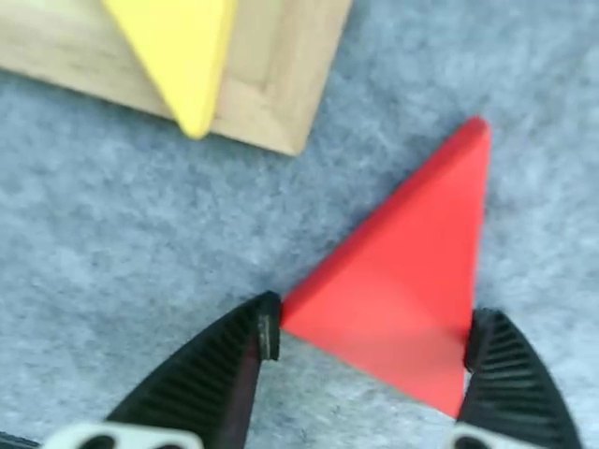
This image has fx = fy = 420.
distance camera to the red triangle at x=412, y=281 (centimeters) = 9.6
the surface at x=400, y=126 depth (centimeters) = 8.5
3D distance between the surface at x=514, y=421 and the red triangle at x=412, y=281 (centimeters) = 3.3
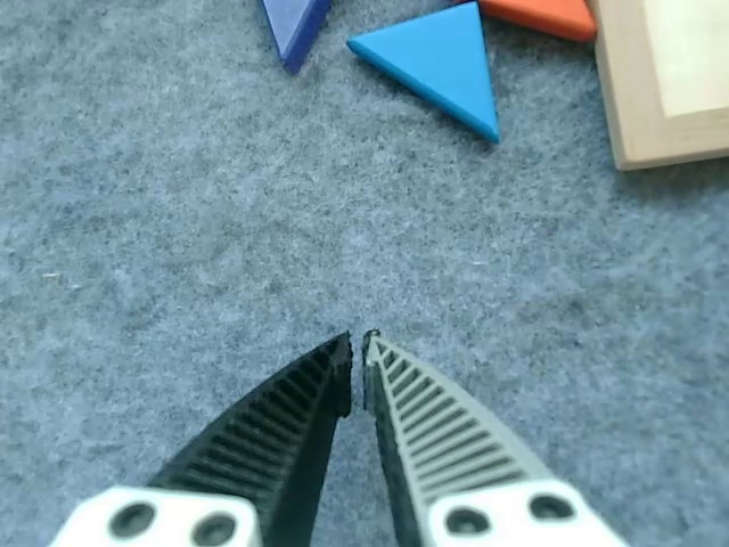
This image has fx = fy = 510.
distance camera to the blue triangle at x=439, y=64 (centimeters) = 12.2
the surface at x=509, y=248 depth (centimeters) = 12.5
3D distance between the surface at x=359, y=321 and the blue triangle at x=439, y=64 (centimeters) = 6.5
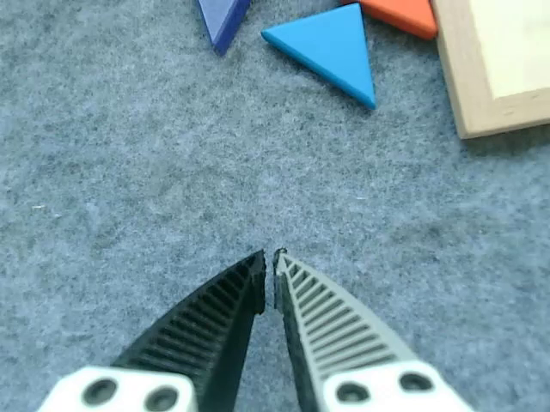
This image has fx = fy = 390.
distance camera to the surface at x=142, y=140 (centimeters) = 13.9
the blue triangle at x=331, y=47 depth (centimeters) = 12.4
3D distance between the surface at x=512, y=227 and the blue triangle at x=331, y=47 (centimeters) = 7.9
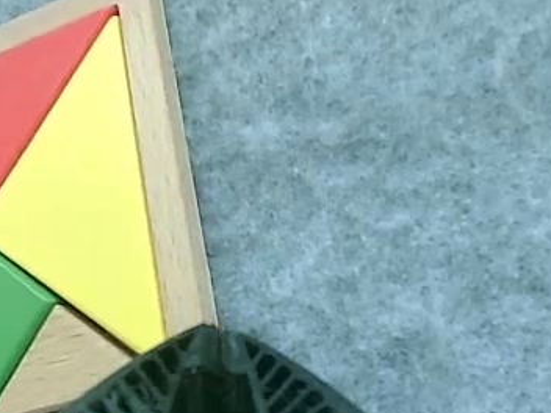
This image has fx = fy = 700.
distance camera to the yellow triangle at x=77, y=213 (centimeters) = 17.1
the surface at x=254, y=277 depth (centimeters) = 16.1
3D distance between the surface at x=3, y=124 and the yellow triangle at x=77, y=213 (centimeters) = 3.7
